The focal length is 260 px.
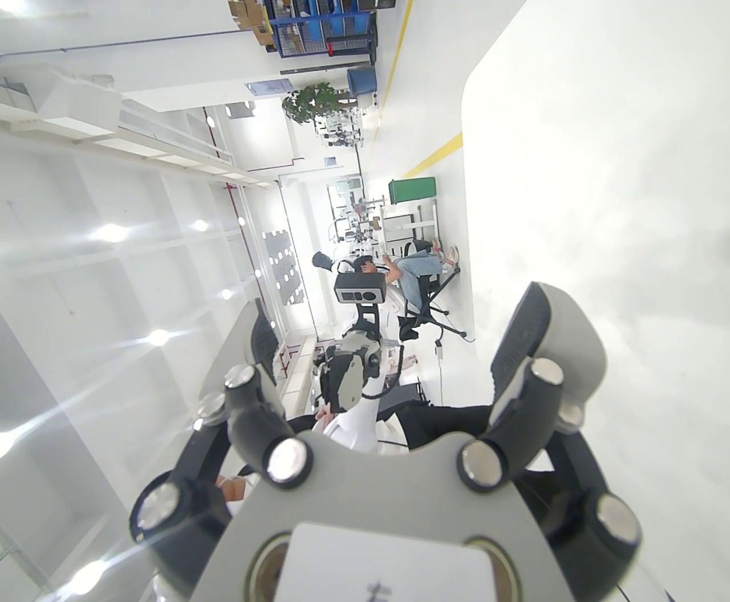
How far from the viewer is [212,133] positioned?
5.82m

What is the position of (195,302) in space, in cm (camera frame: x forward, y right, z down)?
(483.5, -365.5, 40.8)

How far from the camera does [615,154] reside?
22.2 cm

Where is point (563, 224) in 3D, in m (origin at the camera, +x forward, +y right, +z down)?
(0.288, 0.201, -0.065)

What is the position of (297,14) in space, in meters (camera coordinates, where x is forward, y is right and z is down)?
(3.590, -1.257, -3.775)

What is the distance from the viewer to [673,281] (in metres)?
0.19

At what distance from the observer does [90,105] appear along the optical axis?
3305mm

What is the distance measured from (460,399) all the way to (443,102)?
3.05 meters

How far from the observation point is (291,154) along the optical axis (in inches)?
251.80

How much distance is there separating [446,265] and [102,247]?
15.906ft

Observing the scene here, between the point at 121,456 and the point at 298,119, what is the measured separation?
598.6 centimetres

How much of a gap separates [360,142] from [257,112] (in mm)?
2486

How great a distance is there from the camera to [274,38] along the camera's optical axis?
149.39 inches

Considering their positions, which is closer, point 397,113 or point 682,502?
point 682,502

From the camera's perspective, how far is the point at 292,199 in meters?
6.63

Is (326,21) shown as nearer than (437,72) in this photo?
No

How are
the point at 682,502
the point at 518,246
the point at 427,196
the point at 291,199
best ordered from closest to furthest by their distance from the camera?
the point at 682,502
the point at 518,246
the point at 427,196
the point at 291,199

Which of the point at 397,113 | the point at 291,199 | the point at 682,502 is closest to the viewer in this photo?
the point at 682,502

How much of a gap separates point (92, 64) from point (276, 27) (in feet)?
8.96

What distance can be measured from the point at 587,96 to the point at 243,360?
34.6 centimetres

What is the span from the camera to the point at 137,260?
4046 mm

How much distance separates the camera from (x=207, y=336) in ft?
16.12
